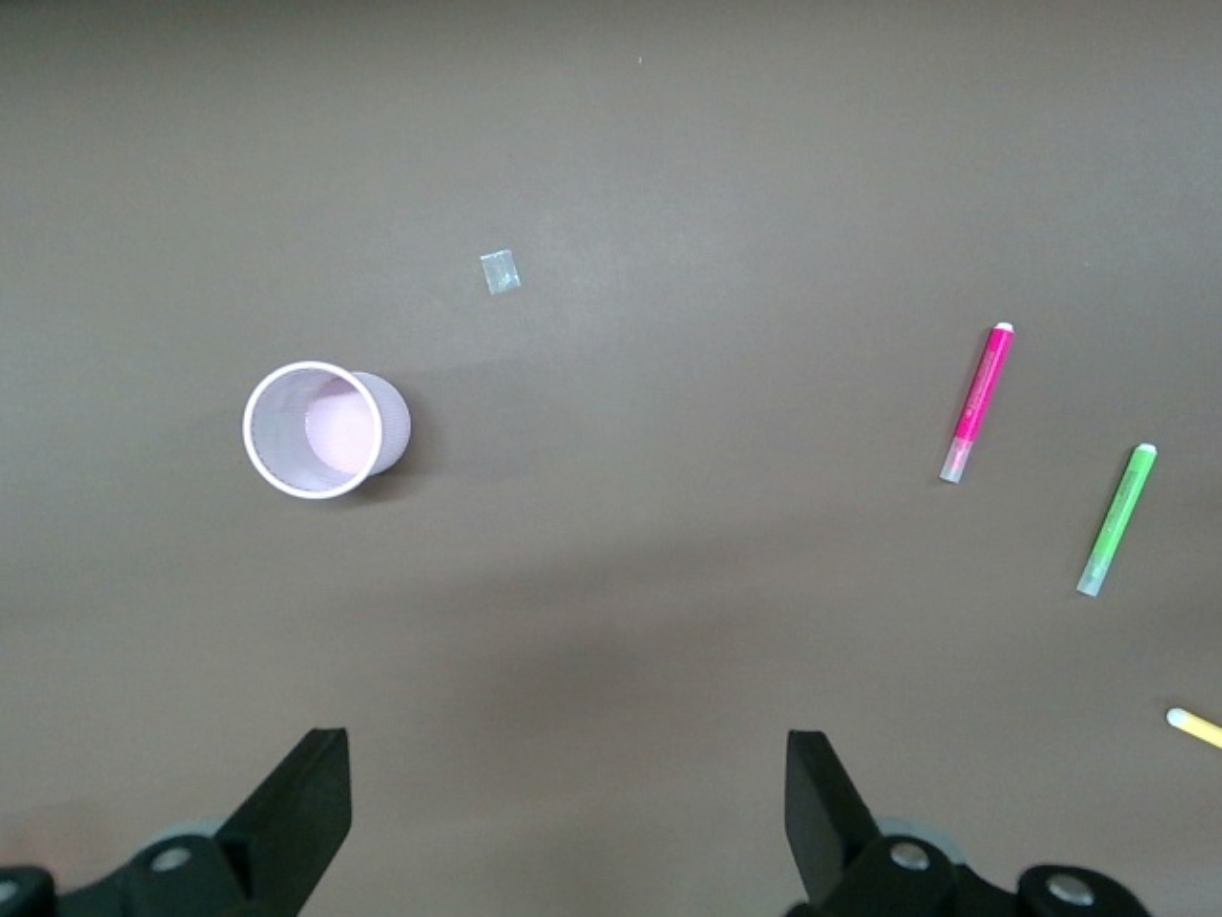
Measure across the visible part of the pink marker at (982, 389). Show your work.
Real size ~ 13.2 cm
Endpoints: (949, 482), (1006, 323)
Size in pixels = sqrt((1006 - 949)**2 + (482 - 323)**2) = 169 px
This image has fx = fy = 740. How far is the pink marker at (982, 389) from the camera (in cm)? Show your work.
Depth = focal length * real size / size in pixels = 740 * 13.2 / 169 = 57.8 cm
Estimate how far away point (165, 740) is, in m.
0.596
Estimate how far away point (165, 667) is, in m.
0.589
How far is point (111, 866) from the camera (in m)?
0.607
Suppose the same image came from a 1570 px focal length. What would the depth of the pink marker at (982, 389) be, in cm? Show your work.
Depth = focal length * real size / size in pixels = 1570 * 13.2 / 169 = 122.6 cm
